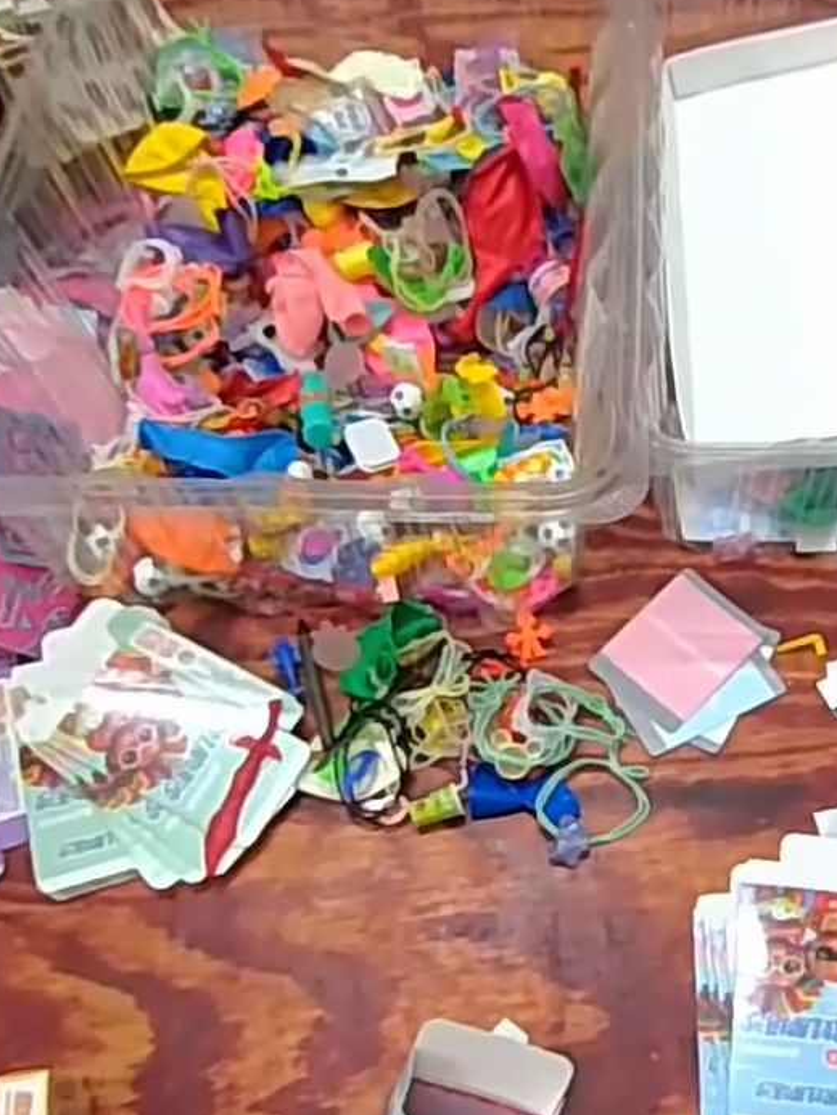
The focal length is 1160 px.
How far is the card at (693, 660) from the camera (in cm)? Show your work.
Opposite edges: (617, 705), (734, 604)
Real span ~ 8.8 cm
Apparent span = sqrt((734 - 617)**2 + (705 - 604)**2) = 155 px
Depth = focal length * real span / apparent span = 1160 * 8.8 / 155 = 65.9 cm
